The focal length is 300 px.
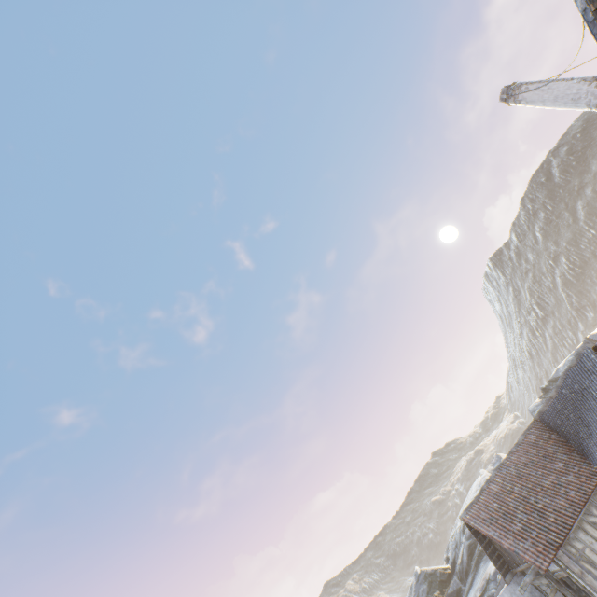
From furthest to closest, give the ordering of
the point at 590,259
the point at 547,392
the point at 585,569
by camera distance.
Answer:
the point at 590,259 → the point at 547,392 → the point at 585,569

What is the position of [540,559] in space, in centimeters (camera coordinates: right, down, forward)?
(996, 1073, 1228)

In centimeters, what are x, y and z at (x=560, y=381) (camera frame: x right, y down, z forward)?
(1366, 431, 1558)

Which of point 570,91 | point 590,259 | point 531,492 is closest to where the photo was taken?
point 570,91

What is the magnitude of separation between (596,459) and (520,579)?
8.13 m

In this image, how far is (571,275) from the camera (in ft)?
262

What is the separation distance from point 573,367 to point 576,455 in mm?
4535

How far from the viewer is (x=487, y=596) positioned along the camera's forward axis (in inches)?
842

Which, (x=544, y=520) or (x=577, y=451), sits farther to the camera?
(x=577, y=451)

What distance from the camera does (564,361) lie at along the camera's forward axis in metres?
30.1

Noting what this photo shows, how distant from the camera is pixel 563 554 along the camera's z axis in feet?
39.9

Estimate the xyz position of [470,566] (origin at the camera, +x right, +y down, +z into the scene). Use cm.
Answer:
(1539, 2398, 2669)

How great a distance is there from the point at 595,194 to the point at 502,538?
314 feet

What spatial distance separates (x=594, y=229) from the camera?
73750 mm

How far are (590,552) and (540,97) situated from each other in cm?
1776

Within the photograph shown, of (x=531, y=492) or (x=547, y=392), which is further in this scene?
(x=547, y=392)

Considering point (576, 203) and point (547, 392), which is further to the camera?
point (576, 203)

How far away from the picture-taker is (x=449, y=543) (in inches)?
1358

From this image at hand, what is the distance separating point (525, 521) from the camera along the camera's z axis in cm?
1382

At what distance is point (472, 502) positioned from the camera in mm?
16203

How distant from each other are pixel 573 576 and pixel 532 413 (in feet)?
78.1

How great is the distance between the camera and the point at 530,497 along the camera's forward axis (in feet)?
47.9

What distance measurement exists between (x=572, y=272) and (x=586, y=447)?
292 ft
